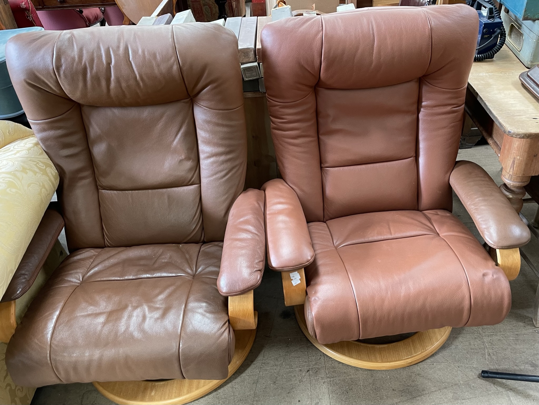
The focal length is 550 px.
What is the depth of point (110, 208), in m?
1.555
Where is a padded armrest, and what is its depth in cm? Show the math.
Pixel: (243, 245)
Edge pixels: (235, 295), (253, 189)
Size in pixels = √((253 − 235)² + (295 − 189)²) = 108 px
Actual size ≈ 26.4 cm
Distance = focal length × actual size / size in pixels = 550 × 26.4 / 108 = 134.4 cm
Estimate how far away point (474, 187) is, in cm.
146.3
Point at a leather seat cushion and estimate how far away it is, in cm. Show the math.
Pixel: (127, 318)
Edge pixels: (9, 344), (226, 298)
Size in pixels = √((226 − 9)² + (344 − 298)²) = 222 px
Actual size ≈ 54.0 cm
Distance = focal length × actual size / size in pixels = 550 × 54.0 / 222 = 133.8 cm
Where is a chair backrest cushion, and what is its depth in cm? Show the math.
Pixel: (137, 128)
Edge pixels: (49, 31), (224, 232)
Size in pixels = √((224 − 49)² + (232 − 31)²) = 267 px
Actual size ≈ 72.0 cm
Distance = focal length × actual size / size in pixels = 550 × 72.0 / 267 = 148.3 cm
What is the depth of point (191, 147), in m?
1.511
